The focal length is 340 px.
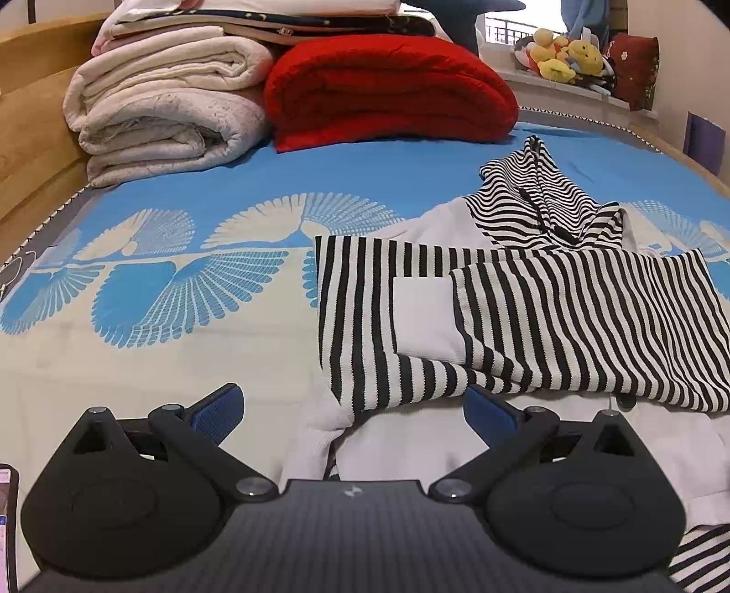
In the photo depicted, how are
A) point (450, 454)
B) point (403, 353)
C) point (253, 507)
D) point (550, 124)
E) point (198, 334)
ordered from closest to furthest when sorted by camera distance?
point (253, 507)
point (450, 454)
point (403, 353)
point (198, 334)
point (550, 124)

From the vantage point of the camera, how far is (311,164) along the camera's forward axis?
24.08 inches

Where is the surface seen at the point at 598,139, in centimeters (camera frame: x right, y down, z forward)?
(76.7, -53.3, 77.9)

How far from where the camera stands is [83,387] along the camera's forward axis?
256mm

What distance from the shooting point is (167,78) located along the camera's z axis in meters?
0.58

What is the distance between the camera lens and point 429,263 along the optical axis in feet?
1.08

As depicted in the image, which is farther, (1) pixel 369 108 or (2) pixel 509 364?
(1) pixel 369 108

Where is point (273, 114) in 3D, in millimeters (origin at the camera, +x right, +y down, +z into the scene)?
(-183, -422, 643)

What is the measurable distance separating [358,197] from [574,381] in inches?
15.22

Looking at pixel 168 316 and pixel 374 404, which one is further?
pixel 168 316

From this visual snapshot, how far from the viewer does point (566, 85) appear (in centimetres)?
93.8

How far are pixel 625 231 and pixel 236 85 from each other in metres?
0.80

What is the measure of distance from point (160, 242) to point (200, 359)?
26.7cm

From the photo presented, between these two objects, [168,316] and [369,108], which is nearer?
[168,316]

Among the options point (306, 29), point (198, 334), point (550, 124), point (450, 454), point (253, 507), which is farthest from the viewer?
point (550, 124)

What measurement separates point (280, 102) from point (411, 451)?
0.70 m

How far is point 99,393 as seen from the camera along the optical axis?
0.25 meters

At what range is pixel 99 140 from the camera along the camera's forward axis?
61.9 centimetres

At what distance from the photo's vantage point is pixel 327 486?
0.199 ft

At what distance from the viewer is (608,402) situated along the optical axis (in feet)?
0.68

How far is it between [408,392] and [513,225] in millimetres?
282

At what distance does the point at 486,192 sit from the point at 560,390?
0.34m

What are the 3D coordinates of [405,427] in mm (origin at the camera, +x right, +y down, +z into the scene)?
(33, 81, 219)
